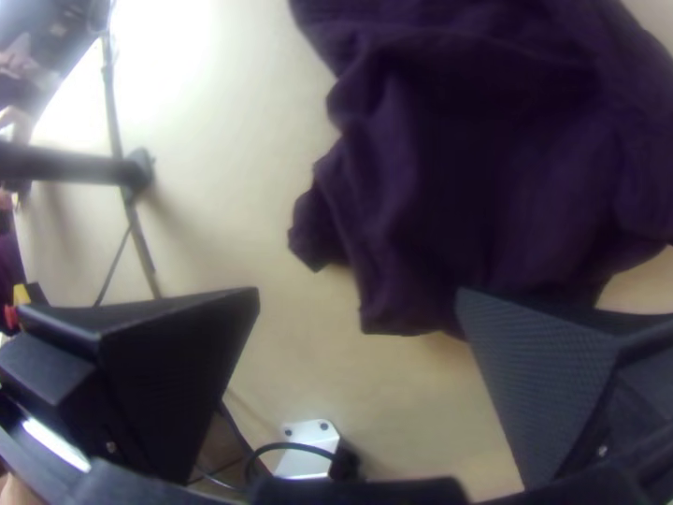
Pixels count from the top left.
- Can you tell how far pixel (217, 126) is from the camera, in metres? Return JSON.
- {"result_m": 0.257}
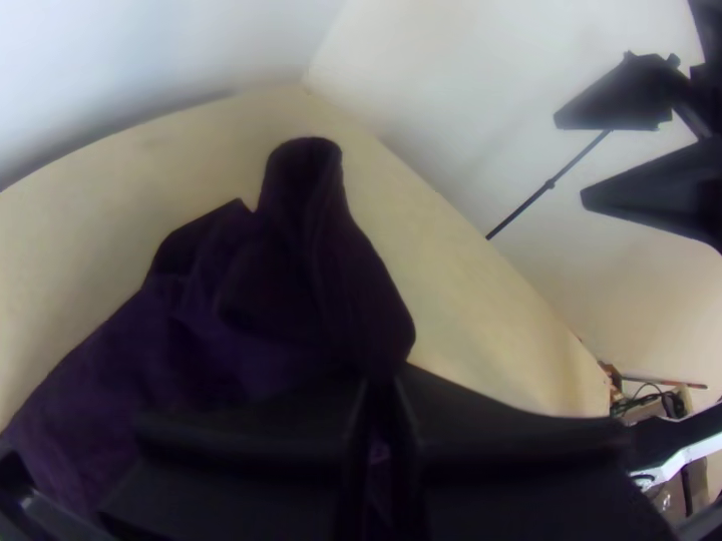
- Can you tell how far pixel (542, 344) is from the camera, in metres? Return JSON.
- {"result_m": 0.437}
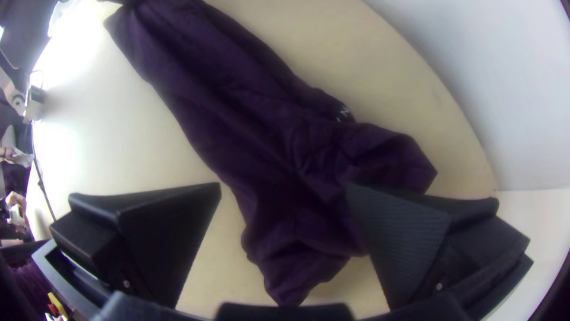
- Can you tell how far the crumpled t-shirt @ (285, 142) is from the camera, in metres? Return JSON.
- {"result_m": 0.208}
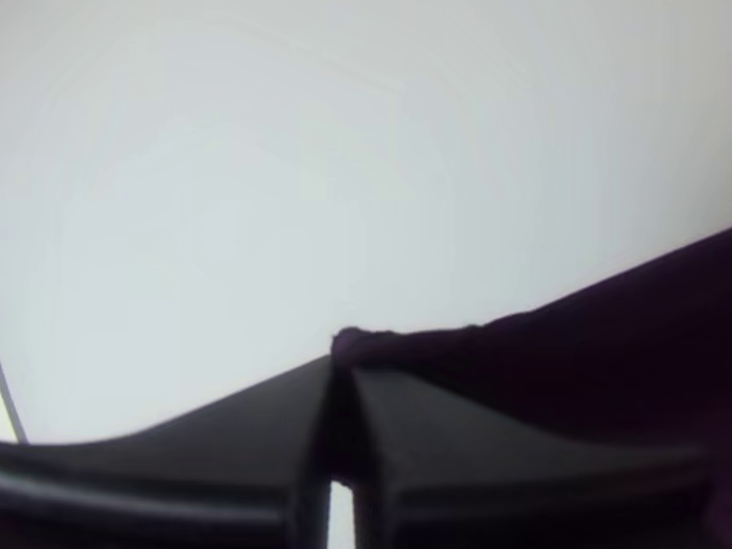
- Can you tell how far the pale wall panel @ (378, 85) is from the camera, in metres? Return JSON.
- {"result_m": 0.732}
